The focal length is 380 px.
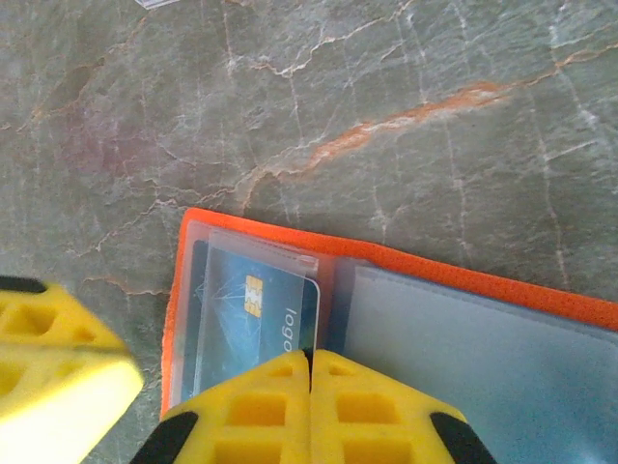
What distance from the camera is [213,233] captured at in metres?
0.131

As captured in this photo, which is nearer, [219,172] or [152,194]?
[219,172]

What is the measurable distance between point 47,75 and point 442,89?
0.707 feet

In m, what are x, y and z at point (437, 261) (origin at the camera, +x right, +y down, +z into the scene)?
(0.031, 0.008, 0.094)

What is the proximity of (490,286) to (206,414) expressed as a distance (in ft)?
0.213

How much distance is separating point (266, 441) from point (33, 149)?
23.3 cm

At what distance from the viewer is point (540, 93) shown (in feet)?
0.271

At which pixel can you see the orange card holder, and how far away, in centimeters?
[463, 339], 8.5 centimeters

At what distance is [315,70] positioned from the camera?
0.372 ft

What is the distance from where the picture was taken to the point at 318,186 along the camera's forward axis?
113mm

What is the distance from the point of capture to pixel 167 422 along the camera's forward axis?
6.1 cm

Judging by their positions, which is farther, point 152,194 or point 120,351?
point 152,194

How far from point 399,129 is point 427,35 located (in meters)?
0.024

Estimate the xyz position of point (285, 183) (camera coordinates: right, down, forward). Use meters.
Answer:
(-0.009, -0.014, 0.119)

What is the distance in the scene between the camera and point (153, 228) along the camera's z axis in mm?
155

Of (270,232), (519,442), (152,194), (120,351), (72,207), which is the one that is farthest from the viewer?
(72,207)

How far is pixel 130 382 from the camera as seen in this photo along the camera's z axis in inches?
4.05

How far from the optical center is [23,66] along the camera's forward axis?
221 millimetres

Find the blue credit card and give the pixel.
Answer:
(246, 309)
